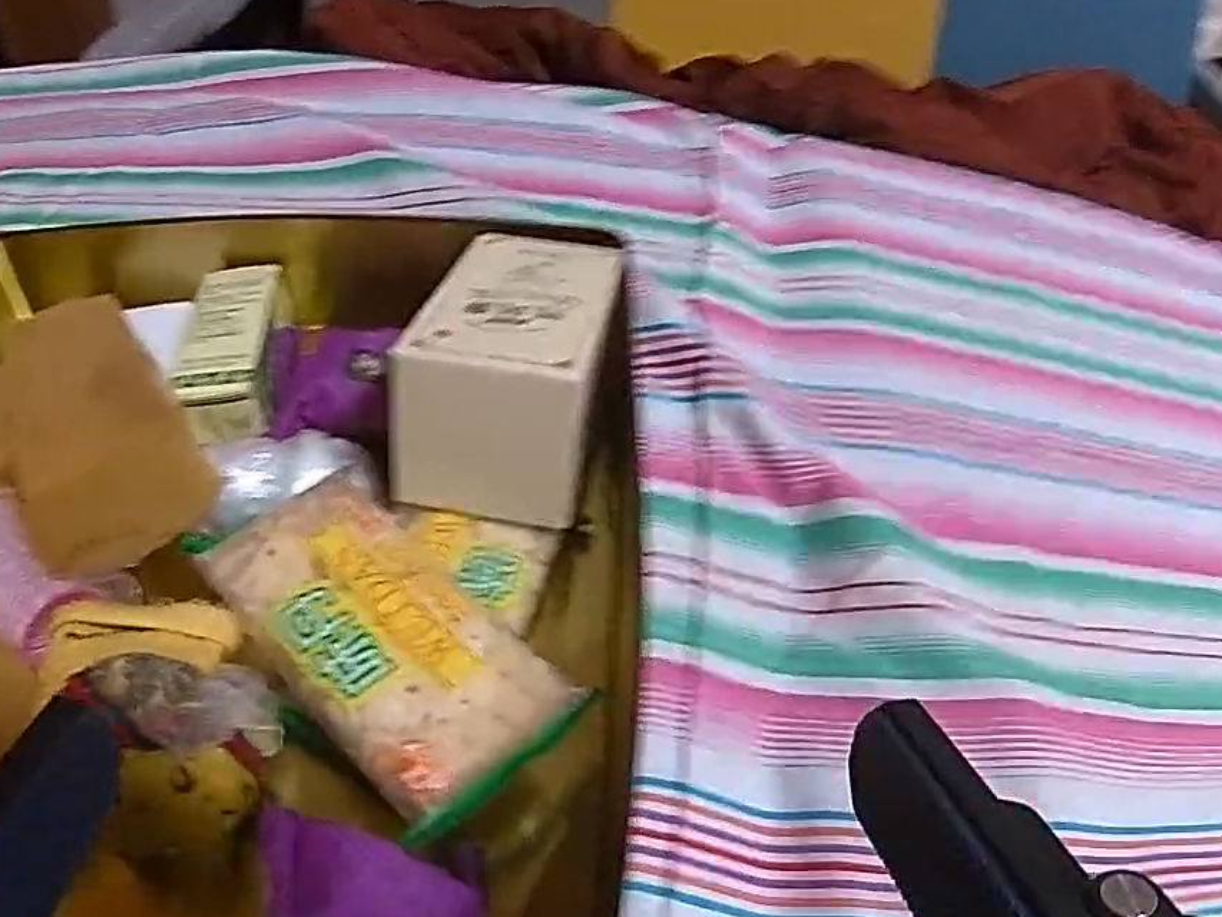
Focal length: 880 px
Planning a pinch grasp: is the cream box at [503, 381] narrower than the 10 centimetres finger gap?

yes

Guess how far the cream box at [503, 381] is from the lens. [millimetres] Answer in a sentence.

The range from the camera to the cream box at [503, 381] is 231 millimetres.

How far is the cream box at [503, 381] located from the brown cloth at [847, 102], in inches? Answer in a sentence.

Between the cream box at [503, 381] and the brown cloth at [847, 102], the distance is 15.0 inches.

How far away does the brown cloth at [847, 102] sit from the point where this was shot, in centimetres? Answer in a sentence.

The brown cloth at [847, 102] is at a depth of 47.8 centimetres.

